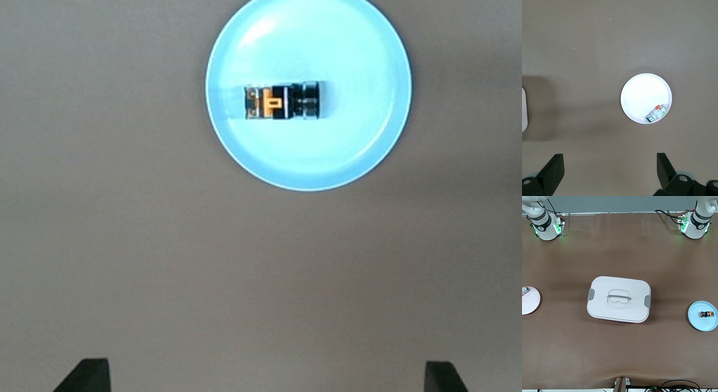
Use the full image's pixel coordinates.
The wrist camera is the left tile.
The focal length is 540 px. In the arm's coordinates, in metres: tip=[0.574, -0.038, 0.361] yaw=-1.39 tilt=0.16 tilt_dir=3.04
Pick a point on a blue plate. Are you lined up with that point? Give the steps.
Blue plate: pixel (365, 134)
Going straight down, the gripper lands at: (306, 163)
Error right in the picture ≈ 0.057 m
Error up in the picture ≈ 0.027 m
Picture right, in the arm's axes = (cos(yaw), sin(yaw)) = (cos(-1.39), sin(-1.39)) = (0.180, -0.984)
Picture up, in the arm's axes = (-sin(yaw), cos(yaw)) = (0.984, 0.180)
Move = error right · picture right + error up · picture up = 0.057 · (0.180, -0.984) + 0.027 · (0.984, 0.180) = (0.037, -0.051) m
Goal = tip + move = (0.574, -0.038) + (0.037, -0.051) = (0.611, -0.089) m
Length of the move = √(0.037² + (-0.051)²) = 0.063 m
Lined up (within 0.02 m)? 0.063 ≥ 0.02, so no
